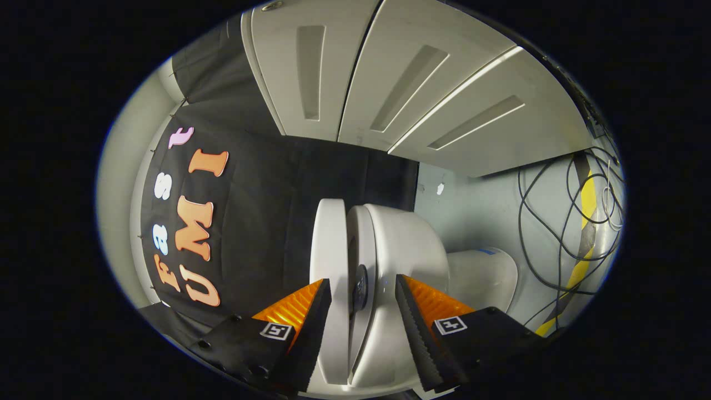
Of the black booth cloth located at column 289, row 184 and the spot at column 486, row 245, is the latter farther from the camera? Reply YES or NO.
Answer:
NO
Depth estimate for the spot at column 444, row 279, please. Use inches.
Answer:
6.8
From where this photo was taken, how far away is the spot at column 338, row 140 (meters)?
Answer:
0.355
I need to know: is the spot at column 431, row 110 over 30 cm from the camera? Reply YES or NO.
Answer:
NO
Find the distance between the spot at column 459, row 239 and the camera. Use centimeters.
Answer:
53.0
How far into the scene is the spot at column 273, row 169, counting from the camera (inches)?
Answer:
32.9
